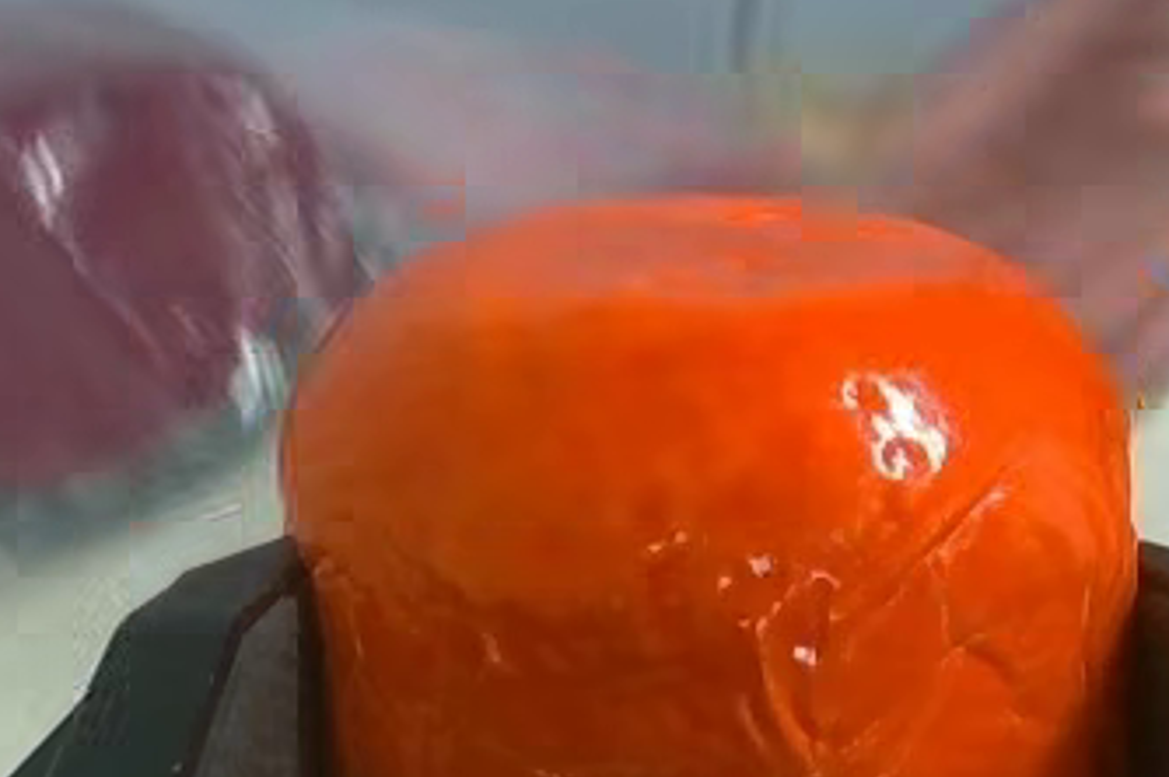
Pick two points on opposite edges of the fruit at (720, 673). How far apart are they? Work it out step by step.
Real size ~ 4.9 cm
Edge pixels: (328, 696), (1121, 650)
Size in the image = sqrt((1121 - 328)**2 + (696 - 650)**2) = 794 px
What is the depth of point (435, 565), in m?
0.080
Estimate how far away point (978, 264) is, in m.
0.091
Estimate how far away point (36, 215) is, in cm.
36.9
